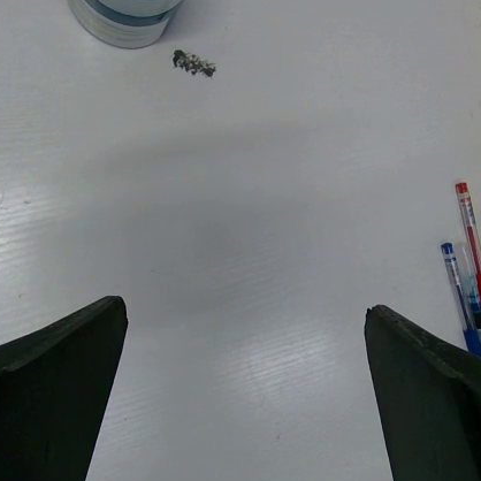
Along the tool's pointing axis, how far past the tip is the blue pen near (472, 336)?
=> 12 centimetres
do i go right to grab the blue pen near (472, 336)? Answer yes or no.
=> yes
